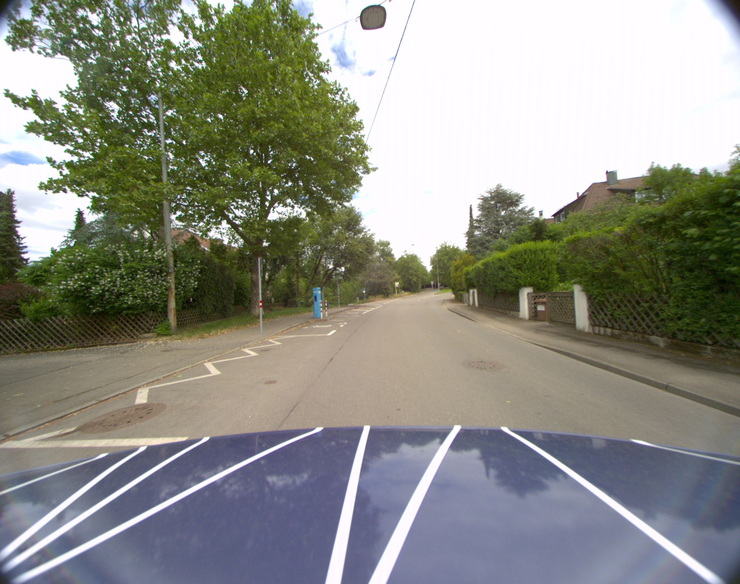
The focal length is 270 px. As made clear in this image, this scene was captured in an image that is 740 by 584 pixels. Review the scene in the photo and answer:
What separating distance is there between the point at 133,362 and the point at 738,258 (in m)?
12.7

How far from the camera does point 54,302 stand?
26.8 ft

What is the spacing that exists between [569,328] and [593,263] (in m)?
2.39

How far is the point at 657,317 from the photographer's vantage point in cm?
585

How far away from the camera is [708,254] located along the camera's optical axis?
4682 millimetres

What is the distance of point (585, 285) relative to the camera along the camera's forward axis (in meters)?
7.95

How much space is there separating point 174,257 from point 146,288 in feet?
5.40

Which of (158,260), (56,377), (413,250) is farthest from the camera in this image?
(413,250)

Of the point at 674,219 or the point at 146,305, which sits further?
the point at 146,305

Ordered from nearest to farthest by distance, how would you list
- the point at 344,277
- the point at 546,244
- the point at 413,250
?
the point at 546,244 → the point at 344,277 → the point at 413,250

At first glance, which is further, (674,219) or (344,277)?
(344,277)

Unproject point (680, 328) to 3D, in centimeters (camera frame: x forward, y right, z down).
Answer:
(539, 616, 72)

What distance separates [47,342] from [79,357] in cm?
219

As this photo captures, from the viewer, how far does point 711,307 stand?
192 inches

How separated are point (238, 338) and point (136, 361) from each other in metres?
3.14

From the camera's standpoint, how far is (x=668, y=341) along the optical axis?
5659 millimetres

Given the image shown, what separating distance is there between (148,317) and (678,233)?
14240mm

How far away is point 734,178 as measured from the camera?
13.8ft

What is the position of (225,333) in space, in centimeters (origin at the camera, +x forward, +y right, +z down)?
(1071, -582, 167)

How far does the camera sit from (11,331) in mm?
8695

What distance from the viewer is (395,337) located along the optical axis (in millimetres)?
8951

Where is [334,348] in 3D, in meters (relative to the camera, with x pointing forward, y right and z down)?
(8.09, -1.10, 1.70)
